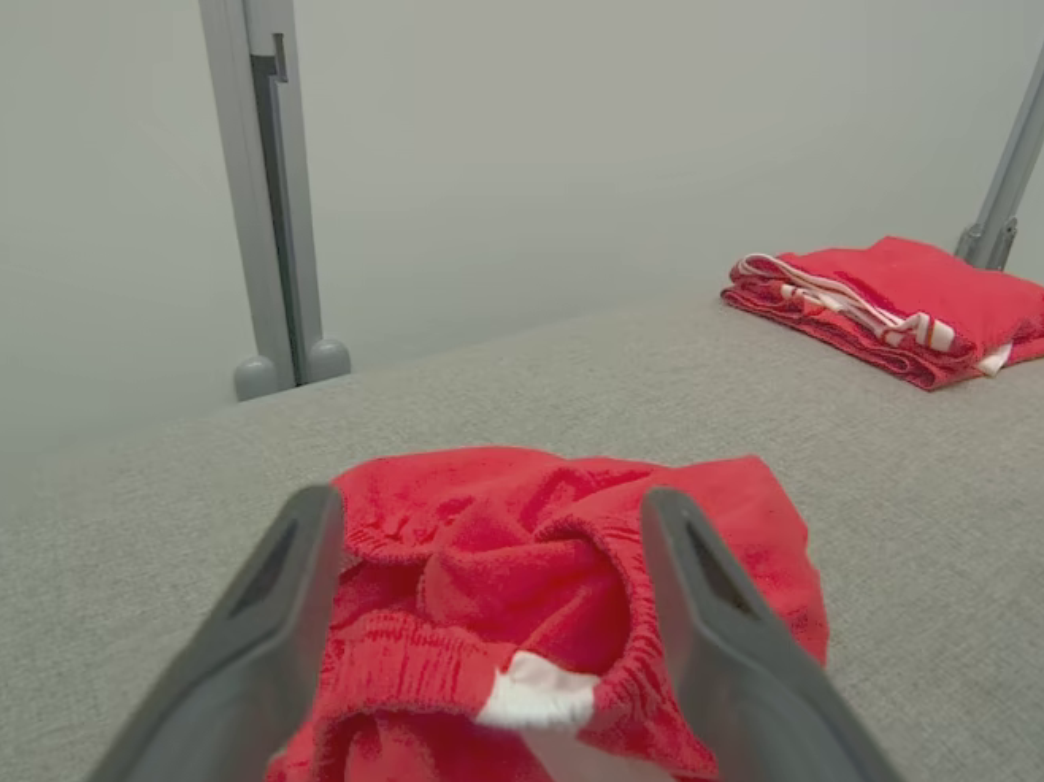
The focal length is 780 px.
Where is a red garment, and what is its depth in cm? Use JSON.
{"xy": [941, 319], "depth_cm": 46.1}
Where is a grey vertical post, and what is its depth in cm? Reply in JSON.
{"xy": [992, 232], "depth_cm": 111.3}
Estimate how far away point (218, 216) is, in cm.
61.3
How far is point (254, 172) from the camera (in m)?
0.614
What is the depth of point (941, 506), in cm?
34.7
